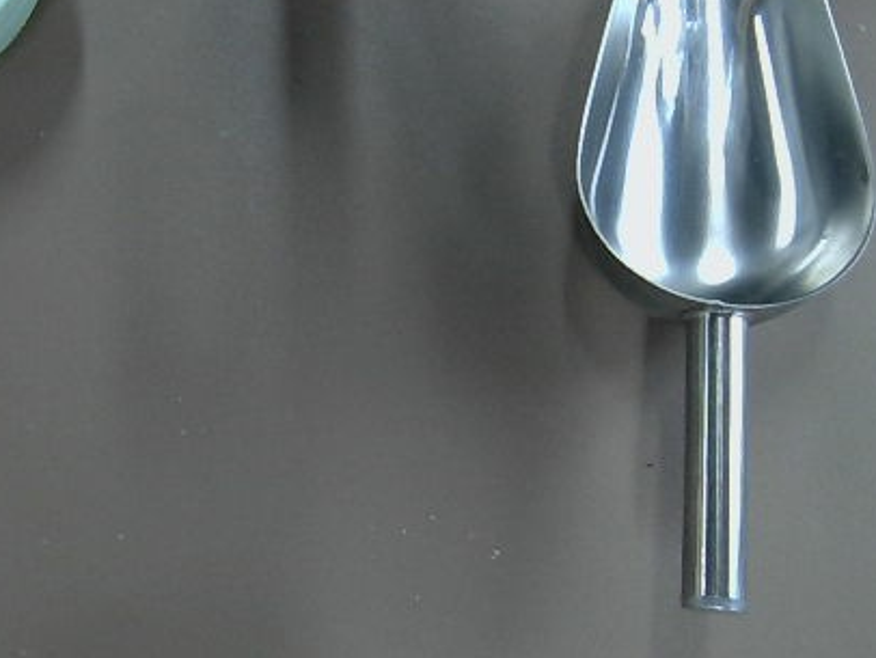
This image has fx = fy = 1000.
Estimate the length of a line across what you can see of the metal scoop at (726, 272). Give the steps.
Physical size ≈ 7.5 cm
Opposite edges: (635, 296), (869, 236)
Apparent size = √((869 - 635)² + (296 - 236)²) = 242 px
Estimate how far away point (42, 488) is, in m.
0.363
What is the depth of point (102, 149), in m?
0.376
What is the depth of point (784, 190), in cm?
33.9
